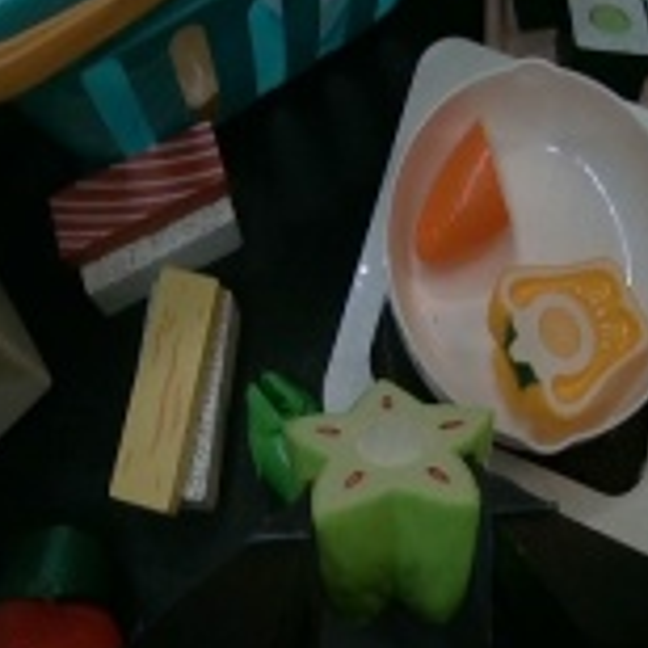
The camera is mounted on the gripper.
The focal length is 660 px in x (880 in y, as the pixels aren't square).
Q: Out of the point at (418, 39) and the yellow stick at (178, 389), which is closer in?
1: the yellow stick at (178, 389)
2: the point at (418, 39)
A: 1
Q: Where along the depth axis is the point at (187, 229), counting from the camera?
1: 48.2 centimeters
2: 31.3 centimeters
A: 2
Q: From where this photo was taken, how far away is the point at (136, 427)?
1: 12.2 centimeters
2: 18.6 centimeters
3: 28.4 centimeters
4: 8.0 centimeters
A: 3
